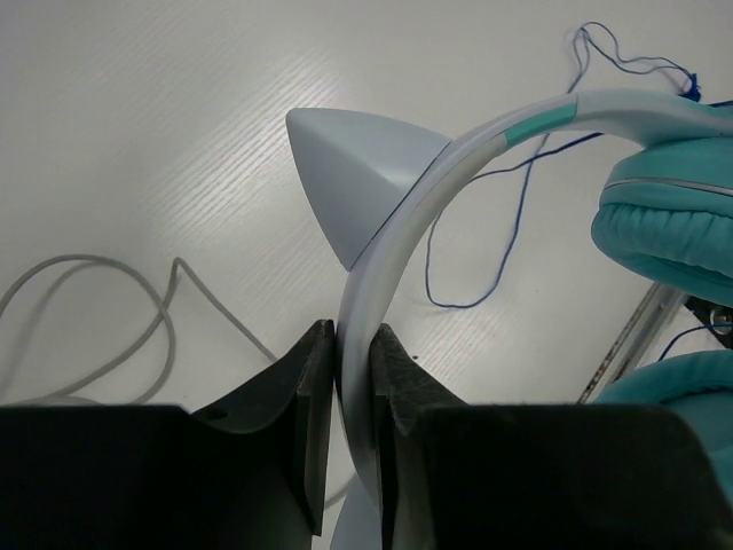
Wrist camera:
### What distance separates the ear cups at (x=664, y=225) from the camera? Roughly is fine.
About 134 millimetres from the camera.

### What's nearer the camera in this picture, the pointed cat-ear nub at (x=345, y=162) or the point at (x=526, y=62)?
The pointed cat-ear nub at (x=345, y=162) sits closer.

### Of the two, the point at (x=425, y=335) and the white headband at (x=401, y=218), which is closest to the camera?
The white headband at (x=401, y=218), it seems.

### Next: the point at (x=521, y=308) or the point at (x=252, y=330), which is closer to the camera?
The point at (x=252, y=330).

